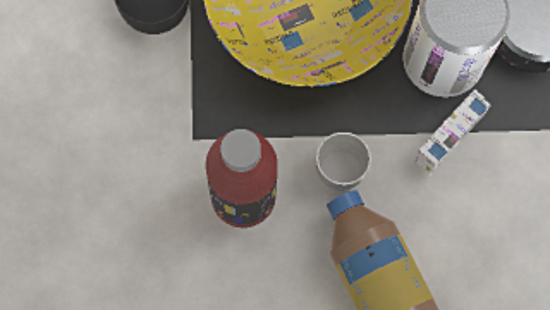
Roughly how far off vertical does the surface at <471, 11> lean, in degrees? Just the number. 90
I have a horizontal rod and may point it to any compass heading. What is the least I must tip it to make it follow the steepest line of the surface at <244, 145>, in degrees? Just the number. 0
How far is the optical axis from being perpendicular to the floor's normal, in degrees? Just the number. 73
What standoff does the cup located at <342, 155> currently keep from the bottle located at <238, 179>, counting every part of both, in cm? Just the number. 3.7
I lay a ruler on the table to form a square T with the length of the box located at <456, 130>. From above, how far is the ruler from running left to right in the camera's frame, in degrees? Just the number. 39
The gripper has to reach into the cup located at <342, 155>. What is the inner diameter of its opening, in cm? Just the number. 4.3
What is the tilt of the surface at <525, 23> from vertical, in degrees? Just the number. 90
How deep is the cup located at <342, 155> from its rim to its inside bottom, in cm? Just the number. 3.7
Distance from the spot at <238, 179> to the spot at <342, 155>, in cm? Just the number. 15.5
